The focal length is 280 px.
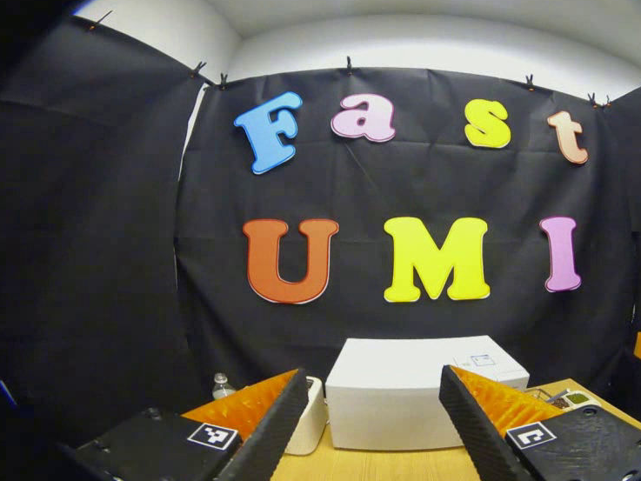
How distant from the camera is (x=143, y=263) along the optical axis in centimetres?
72.0

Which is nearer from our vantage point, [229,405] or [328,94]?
[229,405]

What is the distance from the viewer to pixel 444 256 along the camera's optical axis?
29.74 inches

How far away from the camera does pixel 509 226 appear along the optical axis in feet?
2.362

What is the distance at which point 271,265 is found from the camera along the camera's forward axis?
0.824m

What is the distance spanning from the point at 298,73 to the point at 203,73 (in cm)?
43.2

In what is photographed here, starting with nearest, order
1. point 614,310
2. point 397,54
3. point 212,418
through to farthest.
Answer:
point 212,418 < point 614,310 < point 397,54

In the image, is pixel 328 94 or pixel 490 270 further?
pixel 328 94

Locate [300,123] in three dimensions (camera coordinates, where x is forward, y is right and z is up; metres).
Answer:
(0.893, -0.087, 0.457)

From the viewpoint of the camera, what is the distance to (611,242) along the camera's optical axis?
55.0cm

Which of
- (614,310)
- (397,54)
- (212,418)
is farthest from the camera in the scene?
(397,54)

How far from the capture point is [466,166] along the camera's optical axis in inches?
30.25

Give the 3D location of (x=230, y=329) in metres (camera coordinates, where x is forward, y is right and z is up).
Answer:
(0.798, -0.291, -0.305)

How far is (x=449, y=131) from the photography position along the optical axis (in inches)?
31.33

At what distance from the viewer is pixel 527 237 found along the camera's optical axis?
2.293 ft

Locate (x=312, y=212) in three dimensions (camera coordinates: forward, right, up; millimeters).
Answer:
(841, -26, 95)

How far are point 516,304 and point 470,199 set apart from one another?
0.406 meters

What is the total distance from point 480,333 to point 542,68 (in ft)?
4.484

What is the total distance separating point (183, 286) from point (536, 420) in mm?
936

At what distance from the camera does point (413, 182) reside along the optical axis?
2.636 feet

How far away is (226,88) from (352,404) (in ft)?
4.168

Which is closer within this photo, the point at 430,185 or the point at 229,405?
the point at 229,405

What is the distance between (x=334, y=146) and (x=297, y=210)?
10.46 inches
